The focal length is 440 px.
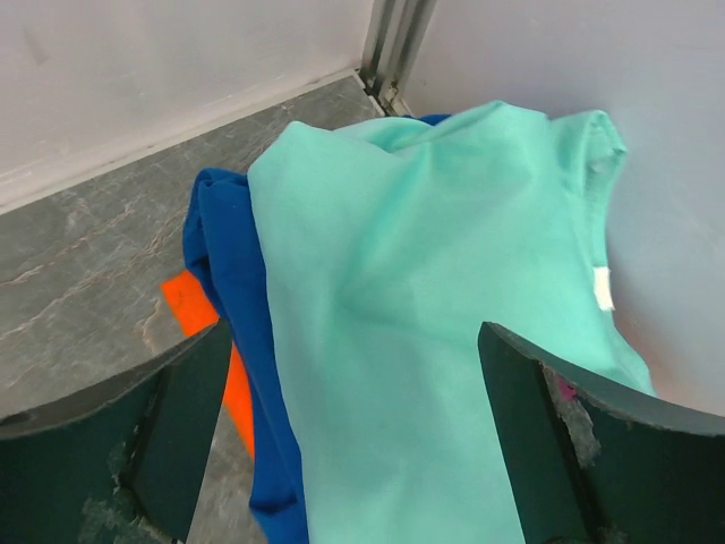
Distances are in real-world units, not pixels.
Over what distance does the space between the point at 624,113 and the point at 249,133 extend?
22.7 centimetres

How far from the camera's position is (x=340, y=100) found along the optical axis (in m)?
0.327

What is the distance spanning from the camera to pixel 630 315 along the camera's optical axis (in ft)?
0.888

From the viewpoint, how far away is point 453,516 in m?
0.185

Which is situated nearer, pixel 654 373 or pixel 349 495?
pixel 349 495

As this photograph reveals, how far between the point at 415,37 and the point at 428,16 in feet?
0.067

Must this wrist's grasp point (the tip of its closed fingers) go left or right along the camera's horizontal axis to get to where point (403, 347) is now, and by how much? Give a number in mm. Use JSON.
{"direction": "right", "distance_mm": 22}

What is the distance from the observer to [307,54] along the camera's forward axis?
0.315 m

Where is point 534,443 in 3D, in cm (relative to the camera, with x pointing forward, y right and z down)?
(10.6, 4.2, 4.1)

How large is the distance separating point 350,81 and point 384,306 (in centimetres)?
20.7

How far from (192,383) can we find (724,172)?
227mm

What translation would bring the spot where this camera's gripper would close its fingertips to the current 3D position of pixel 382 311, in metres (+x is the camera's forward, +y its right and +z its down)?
(0.055, 0.012, -0.003)

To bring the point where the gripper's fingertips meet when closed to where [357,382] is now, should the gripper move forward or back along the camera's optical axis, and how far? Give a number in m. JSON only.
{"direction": "forward", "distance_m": 0.047}

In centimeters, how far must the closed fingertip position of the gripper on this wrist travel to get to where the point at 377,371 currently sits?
5.4

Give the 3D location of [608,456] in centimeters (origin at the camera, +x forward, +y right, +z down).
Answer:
(7.4, 4.2, 3.1)

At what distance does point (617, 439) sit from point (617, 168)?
0.205m

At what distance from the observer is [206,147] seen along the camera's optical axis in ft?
0.978

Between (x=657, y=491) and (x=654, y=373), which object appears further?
(x=654, y=373)

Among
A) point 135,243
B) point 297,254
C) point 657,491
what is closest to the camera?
point 657,491

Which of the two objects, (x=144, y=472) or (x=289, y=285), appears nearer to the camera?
(x=144, y=472)

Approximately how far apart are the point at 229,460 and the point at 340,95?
10.10 inches

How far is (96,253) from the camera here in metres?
0.265

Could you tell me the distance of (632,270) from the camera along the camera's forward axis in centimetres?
25.6

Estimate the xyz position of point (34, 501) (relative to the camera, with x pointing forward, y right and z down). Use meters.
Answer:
(0.060, -0.045, 0.031)

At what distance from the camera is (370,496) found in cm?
18.4

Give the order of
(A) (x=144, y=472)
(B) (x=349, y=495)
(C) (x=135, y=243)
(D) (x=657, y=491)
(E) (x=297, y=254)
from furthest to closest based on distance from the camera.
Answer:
1. (C) (x=135, y=243)
2. (E) (x=297, y=254)
3. (B) (x=349, y=495)
4. (A) (x=144, y=472)
5. (D) (x=657, y=491)

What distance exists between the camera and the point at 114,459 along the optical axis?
0.080 metres
